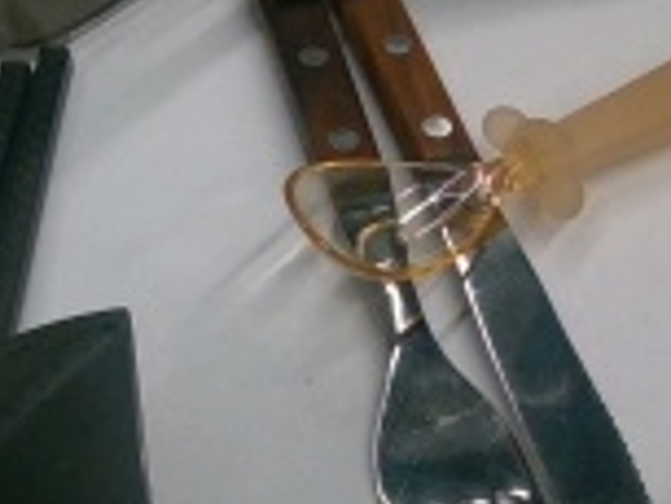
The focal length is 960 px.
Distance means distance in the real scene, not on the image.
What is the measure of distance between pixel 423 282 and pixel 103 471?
0.316ft

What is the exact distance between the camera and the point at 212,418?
0.159m

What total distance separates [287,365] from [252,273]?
2.2cm

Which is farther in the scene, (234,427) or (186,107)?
(186,107)

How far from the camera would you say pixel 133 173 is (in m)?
0.197

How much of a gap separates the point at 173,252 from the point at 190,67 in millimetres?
54

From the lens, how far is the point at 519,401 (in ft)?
0.504

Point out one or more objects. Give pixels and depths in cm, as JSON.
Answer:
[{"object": "wooden-handled fork", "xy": [440, 462], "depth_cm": 14.8}, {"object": "translucent amber spoon", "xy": [660, 98], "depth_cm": 19.0}, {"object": "matching knife", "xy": [572, 418], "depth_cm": 15.1}]

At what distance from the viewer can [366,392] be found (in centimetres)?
16.2

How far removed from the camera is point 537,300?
0.546 ft

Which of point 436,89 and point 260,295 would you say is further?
point 436,89

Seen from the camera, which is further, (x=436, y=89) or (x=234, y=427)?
(x=436, y=89)

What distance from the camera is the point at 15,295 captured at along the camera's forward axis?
174 millimetres

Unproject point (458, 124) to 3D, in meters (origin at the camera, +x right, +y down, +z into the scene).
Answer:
(0.025, -0.026, 0.193)

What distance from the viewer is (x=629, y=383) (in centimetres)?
16.1

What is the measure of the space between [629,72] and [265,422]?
0.407ft

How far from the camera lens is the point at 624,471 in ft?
0.474

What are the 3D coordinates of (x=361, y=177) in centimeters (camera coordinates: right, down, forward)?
(0.5, -1.3, 17.2)
